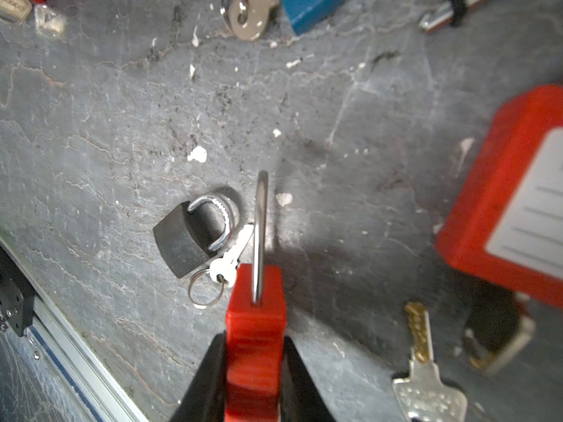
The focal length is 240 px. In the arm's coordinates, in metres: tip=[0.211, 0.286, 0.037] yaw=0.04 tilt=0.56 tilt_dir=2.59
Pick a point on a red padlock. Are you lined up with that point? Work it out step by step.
Red padlock: at (256, 310)
Going straight down, the gripper lands at: (250, 346)
Offset right in the picture ≈ 0.007 m
Offset up in the picture ≈ 0.022 m
Picture right, in the arm's axes = (cos(yaw), sin(yaw)) = (cos(0.04), sin(0.04)) = (0.999, 0.040)
Picture up, in the arm's axes = (-sin(yaw), cos(yaw)) = (-0.040, 0.999)
Move = offset right × picture right + offset up × picture up = 0.007 × (0.999, 0.040) + 0.022 × (-0.040, 0.999) = (0.006, 0.022) m
Goal = tip + move = (0.211, 0.286) + (0.006, 0.022) = (0.217, 0.308) m
Length of the move = √(0.006² + 0.022²) = 0.023 m
Lined up (within 0.02 m)? 0.023 ≥ 0.02, so no
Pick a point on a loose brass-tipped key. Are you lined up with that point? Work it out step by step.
Loose brass-tipped key: at (420, 364)
Going straight down, the gripper lands at: (250, 346)
Offset right in the picture ≈ 0.060 m
Offset up in the picture ≈ -0.005 m
Picture right, in the arm's axes = (cos(yaw), sin(yaw)) = (cos(0.04), sin(0.04)) = (0.999, 0.040)
Picture up, in the arm's axes = (-sin(yaw), cos(yaw)) = (-0.040, 0.999)
Move = offset right × picture right + offset up × picture up = 0.060 × (0.999, 0.040) + (-0.005) × (-0.040, 0.999) = (0.060, -0.003) m
Goal = tip + move = (0.211, 0.286) + (0.060, -0.003) = (0.271, 0.283) m
Length of the move = √(0.060² + (-0.003)²) = 0.060 m
Lined up (within 0.02 m)? 0.060 ≥ 0.02, so no
